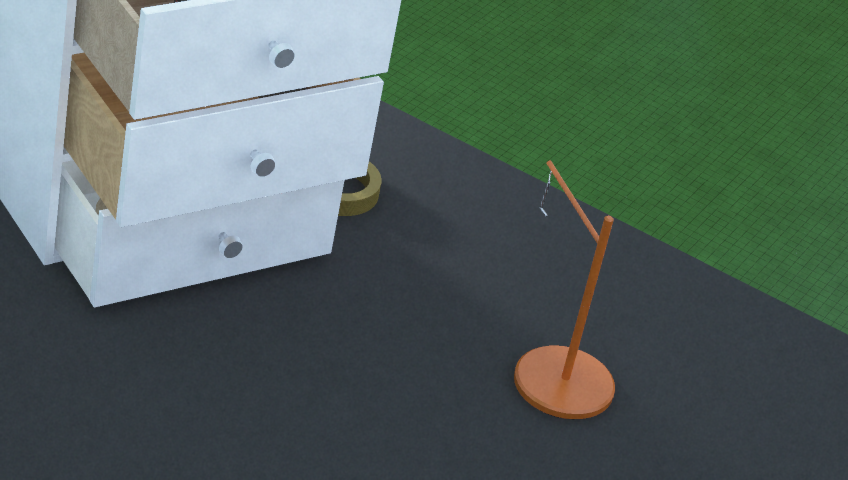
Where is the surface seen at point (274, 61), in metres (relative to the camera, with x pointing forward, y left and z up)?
(2.457, 0.158, 0.189)

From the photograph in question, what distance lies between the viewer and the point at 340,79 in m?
2.565

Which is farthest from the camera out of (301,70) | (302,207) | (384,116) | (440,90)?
(440,90)

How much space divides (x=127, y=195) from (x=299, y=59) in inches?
9.34

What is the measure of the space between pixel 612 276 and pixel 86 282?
2.161 ft

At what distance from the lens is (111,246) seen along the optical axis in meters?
2.604

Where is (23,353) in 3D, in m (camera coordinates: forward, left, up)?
(2.587, 0.446, -0.126)

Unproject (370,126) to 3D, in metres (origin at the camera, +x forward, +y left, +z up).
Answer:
(2.641, 0.061, 0.129)

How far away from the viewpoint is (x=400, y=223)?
2.893 m

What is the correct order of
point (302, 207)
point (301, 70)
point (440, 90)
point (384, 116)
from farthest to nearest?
1. point (440, 90)
2. point (384, 116)
3. point (302, 207)
4. point (301, 70)

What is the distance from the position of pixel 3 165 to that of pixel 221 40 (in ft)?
1.480

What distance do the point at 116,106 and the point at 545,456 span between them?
25.19 inches

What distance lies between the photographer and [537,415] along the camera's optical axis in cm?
265.1

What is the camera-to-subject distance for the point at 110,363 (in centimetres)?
259.9

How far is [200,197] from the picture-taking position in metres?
2.570

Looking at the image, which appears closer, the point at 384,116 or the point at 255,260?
the point at 255,260

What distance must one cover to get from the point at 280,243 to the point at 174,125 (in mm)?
306

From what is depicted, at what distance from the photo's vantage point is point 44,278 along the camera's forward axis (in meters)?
2.695

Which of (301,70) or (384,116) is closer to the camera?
(301,70)

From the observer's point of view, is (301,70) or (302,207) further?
(302,207)

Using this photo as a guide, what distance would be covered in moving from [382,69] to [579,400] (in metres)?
0.442

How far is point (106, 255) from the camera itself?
2609mm

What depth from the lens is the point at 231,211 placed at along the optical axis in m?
2.669
